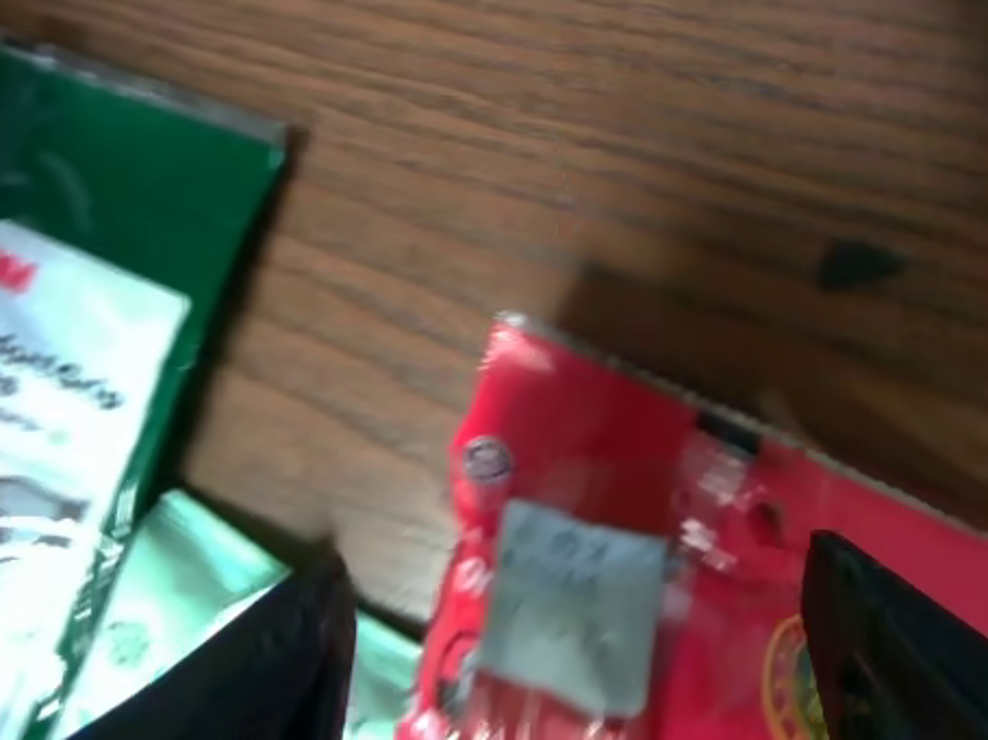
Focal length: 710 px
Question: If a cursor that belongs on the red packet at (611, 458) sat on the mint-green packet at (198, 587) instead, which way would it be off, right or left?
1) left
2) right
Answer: 1

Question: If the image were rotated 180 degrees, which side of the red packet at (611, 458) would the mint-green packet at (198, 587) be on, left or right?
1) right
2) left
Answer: 1

